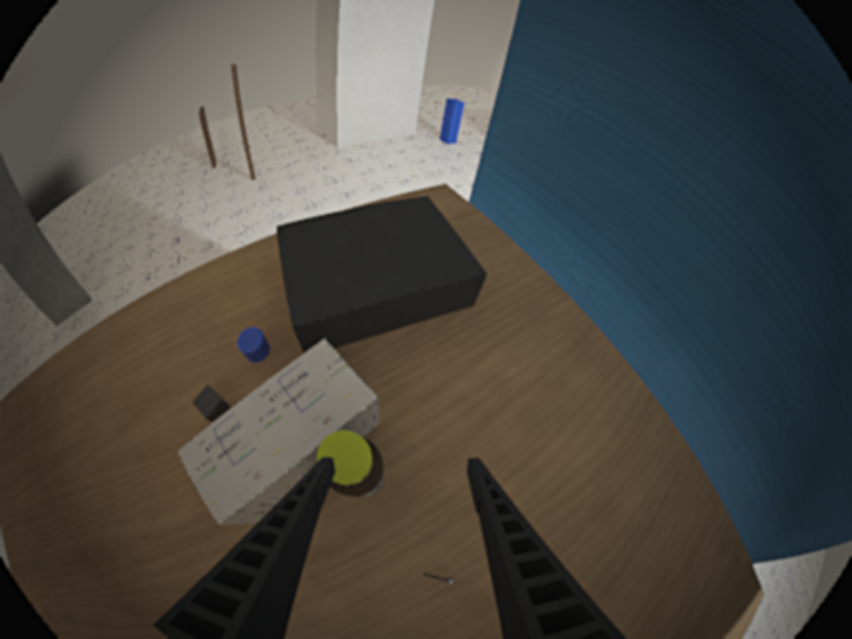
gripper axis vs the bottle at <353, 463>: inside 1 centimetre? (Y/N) N
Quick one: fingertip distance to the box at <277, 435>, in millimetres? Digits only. 117
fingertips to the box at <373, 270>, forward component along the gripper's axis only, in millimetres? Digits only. 206
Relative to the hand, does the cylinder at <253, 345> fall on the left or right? left
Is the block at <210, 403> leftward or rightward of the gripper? left
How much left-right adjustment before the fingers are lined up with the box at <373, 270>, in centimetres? 3.9 left
